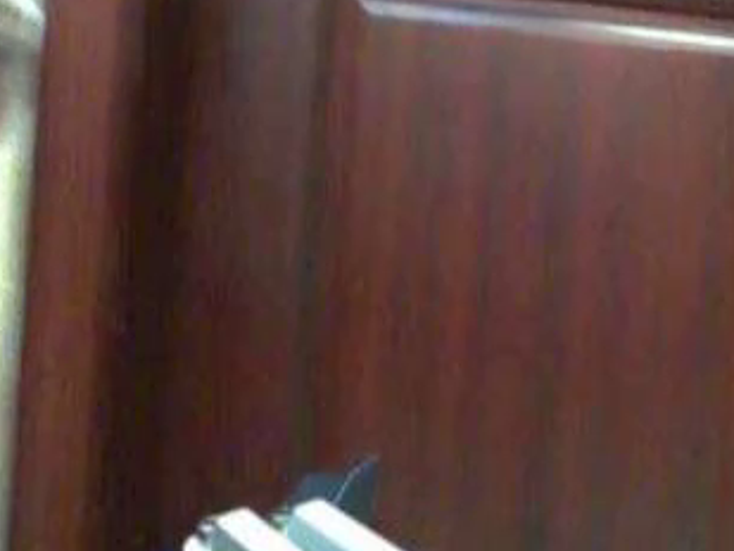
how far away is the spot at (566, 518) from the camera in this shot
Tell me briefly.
Looks like 69.3 centimetres.
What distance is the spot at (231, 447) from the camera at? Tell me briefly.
75.1 centimetres.
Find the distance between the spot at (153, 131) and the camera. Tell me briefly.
The depth is 69.1 centimetres.
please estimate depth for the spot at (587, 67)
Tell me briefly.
Around 68.0 centimetres.
